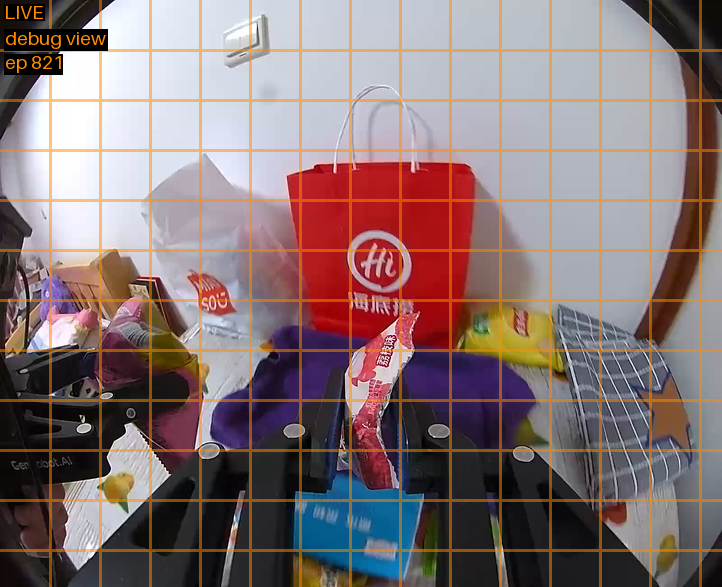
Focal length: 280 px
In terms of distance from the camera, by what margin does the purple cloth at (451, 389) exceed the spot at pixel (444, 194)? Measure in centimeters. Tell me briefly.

About 8.2 cm.

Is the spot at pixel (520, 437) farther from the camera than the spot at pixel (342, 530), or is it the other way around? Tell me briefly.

the spot at pixel (520, 437)

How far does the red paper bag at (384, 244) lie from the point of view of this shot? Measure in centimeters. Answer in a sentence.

It's 33.4 cm away.

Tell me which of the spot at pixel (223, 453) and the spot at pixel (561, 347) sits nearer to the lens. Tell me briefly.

The spot at pixel (223, 453), by the look of it.

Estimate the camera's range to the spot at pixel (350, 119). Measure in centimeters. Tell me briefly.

Close to 33.5 cm.

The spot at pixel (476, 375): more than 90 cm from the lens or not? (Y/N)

N

